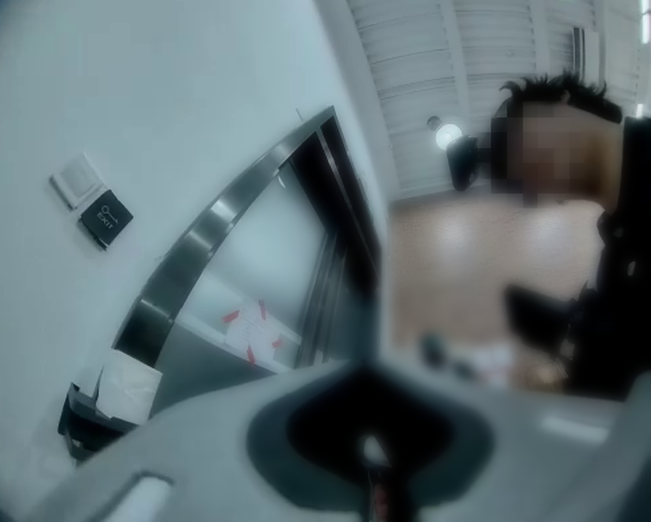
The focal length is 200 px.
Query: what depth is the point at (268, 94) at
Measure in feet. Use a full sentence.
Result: The depth of the point at (268, 94) is 2.9 feet.
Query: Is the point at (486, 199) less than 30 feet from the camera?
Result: Yes.
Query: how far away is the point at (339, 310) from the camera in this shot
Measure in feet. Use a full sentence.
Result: The depth of the point at (339, 310) is 5.9 feet.
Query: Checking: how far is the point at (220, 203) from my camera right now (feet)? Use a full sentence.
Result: By my estimate, the point at (220, 203) is 1.9 feet from the camera.
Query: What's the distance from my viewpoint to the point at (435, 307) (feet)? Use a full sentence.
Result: The distance from the camera to the point at (435, 307) is 8.2 feet.
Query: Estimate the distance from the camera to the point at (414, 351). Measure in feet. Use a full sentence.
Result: The estimated depth of the point at (414, 351) from the camera is 6.1 feet.
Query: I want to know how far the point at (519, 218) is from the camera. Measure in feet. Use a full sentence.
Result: The point at (519, 218) sits 9.1 feet from the camera.
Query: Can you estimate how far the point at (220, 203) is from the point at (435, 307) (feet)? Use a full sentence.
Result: The estimated distance from the point at (220, 203) to the point at (435, 307) is 9.1 feet.
